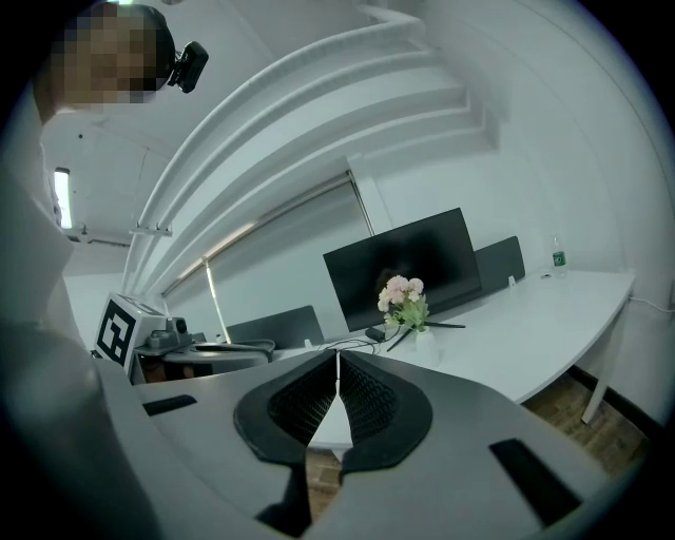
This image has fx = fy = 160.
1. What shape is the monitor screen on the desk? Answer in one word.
Rectangular
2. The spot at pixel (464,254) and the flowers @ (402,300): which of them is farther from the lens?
the spot at pixel (464,254)
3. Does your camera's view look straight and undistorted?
No, the view has strong fisheye distortion, with dark rounded corners.
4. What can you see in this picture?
A white desk with a black monitor, a vase of flowers and a plastic bottle is seen past your gripper, with a person wearing a head-mounted device at the upper left.
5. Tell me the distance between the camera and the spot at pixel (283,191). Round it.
approximately 98 cm
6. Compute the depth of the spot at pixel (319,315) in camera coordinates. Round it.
approximately 109 cm
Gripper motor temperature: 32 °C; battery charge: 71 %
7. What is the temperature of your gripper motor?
My gripper motor is at 32 °C.
